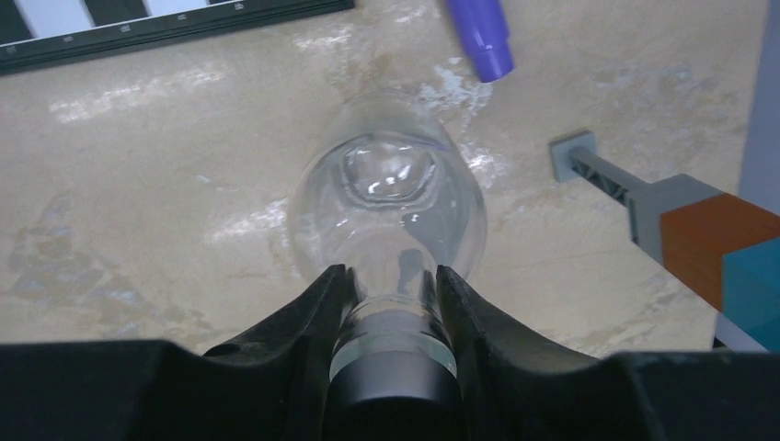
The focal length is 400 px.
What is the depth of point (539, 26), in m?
0.272
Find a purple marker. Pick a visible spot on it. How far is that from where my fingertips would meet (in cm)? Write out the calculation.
Where the fingertips would meet: at (392, 296), depth ≈ 14.8 cm
Purple marker: at (480, 33), depth ≈ 24.5 cm
Forward = object depth - fingertip depth = 24.5 - 14.8 = 9.7 cm
Right of the fingertips ≈ 5.3 cm
Down from the fingertips ≈ -14.5 cm
Total distance = √(forward² + right² + down²) = √(9.7² + 5.3² + (-14.5)²) = 18.2 cm
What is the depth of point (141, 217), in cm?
31.4
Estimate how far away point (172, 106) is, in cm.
28.0
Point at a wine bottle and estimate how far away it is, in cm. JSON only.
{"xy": [385, 202], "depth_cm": 16.0}
